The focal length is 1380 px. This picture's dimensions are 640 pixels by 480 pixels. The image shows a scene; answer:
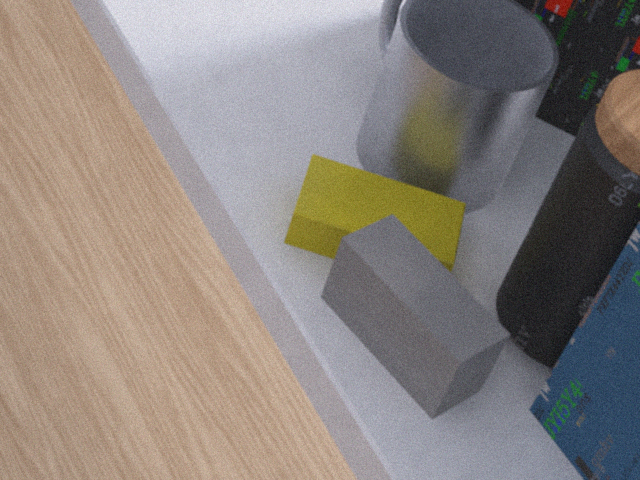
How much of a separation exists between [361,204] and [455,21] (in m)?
0.120

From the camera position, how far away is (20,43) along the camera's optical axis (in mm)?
1958

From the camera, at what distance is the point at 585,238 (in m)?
0.593

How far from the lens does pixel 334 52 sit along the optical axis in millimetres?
778

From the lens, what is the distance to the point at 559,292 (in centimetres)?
61.7

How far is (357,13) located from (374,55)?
0.037 m

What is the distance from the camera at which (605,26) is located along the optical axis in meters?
0.726

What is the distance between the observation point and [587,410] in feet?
1.965

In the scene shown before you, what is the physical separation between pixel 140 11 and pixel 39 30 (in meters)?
1.274

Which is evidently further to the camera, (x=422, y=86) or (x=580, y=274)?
(x=422, y=86)

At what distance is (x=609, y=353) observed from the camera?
57.7cm

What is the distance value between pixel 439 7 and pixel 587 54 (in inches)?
3.62

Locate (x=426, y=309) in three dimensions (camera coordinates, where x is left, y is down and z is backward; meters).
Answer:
(-0.047, 0.030, -0.603)

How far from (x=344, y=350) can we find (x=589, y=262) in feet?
0.390

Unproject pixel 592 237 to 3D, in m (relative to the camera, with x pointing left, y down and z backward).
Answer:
(-0.117, -0.001, -0.590)

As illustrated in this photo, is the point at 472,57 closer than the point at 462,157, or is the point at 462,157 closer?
the point at 462,157

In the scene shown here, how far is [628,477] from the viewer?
588 millimetres

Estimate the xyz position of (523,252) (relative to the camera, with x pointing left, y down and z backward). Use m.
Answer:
(-0.094, 0.006, -0.637)

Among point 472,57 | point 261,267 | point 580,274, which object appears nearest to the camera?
point 580,274

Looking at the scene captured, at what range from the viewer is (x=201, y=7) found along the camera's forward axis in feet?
2.551

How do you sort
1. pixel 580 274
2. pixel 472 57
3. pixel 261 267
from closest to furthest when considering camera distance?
1. pixel 580 274
2. pixel 261 267
3. pixel 472 57

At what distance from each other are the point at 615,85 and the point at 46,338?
3.774 ft

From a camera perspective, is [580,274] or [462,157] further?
[462,157]
